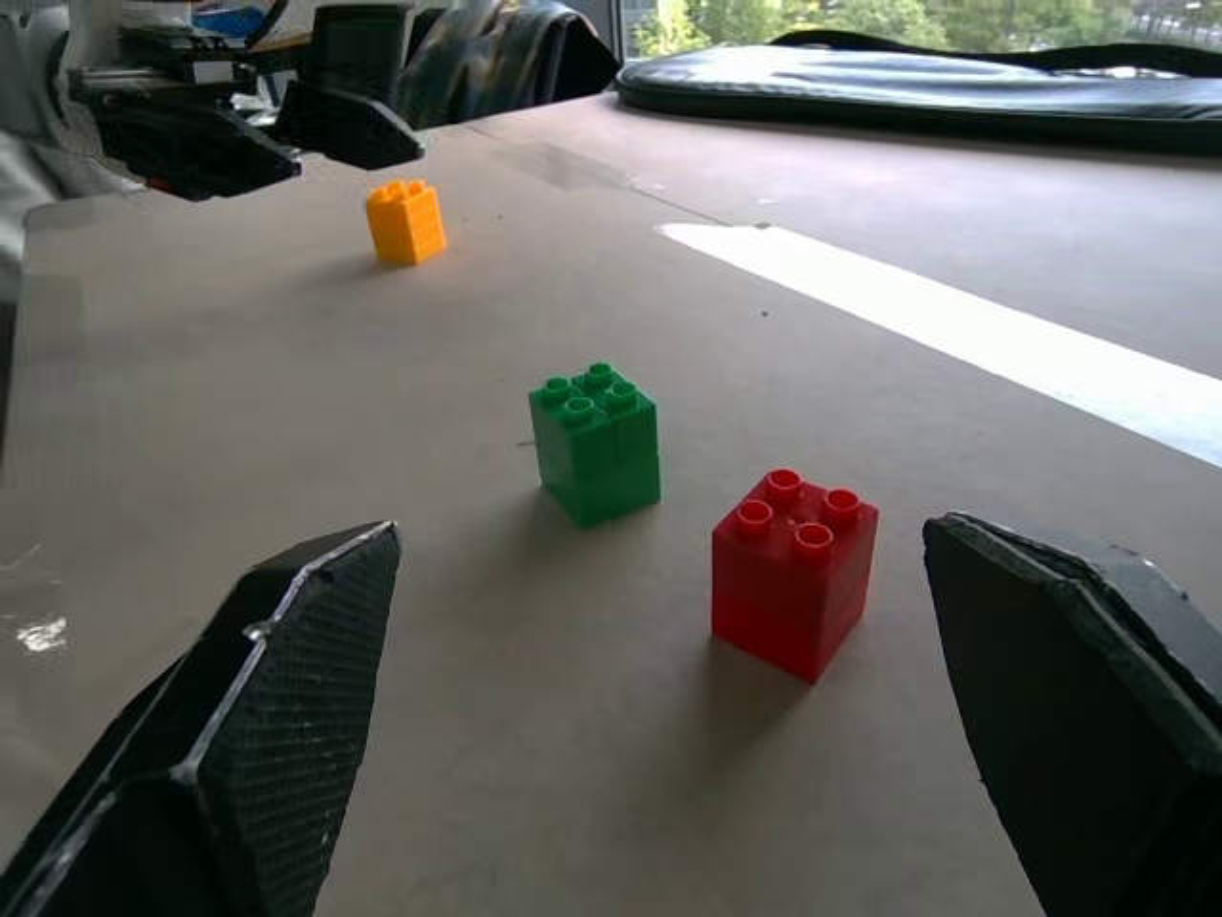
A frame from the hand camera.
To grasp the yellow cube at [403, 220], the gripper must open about 4.3 centimetres.
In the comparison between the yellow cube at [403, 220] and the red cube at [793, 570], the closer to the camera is the red cube.
